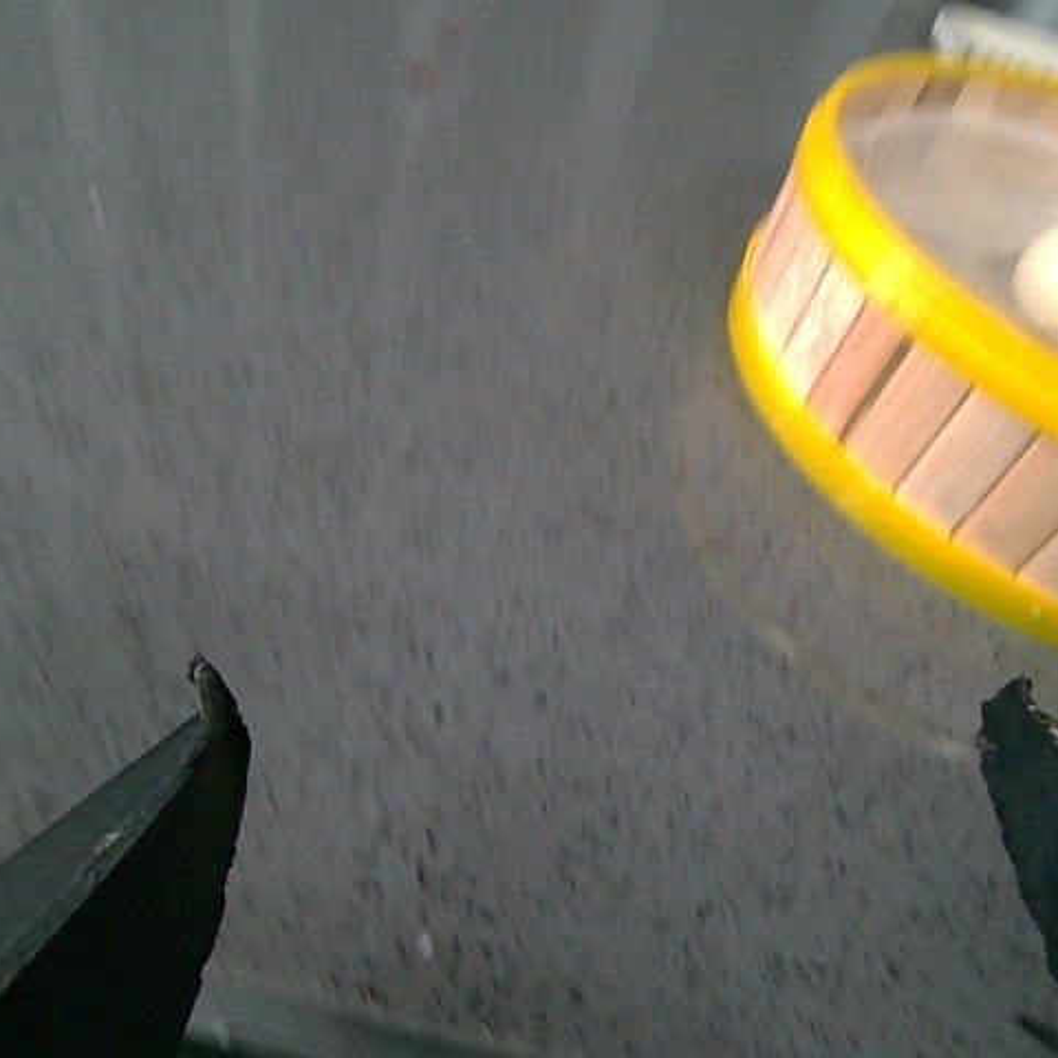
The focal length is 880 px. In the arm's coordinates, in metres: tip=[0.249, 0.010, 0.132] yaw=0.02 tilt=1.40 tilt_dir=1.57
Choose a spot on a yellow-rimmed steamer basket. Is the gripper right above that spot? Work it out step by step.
Yellow-rimmed steamer basket: at (1054, 486)
Where the gripper would land: (519, 984)
Error right in the picture ≈ 0.114 m
Error up in the picture ≈ 0.096 m
Picture right, in the arm's axes = (cos(yaw), sin(yaw)) = (cos(0.02), sin(0.02)) = (1.000, 0.020)
Picture up, in the arm's axes = (-sin(yaw), cos(yaw)) = (-0.020, 1.000)
Move = error right * picture right + error up * picture up = 0.114 * (1.000, 0.020) + 0.096 * (-0.020, 1.000) = (0.112, 0.098) m
Target = tip + move = (0.249, 0.010) + (0.112, 0.098) = (0.361, 0.108) m
Length of the move = sqrt(0.112^2 + 0.098^2) = 0.149 m
Lined up (within 0.02 m)? 0.149 >= 0.02, so no
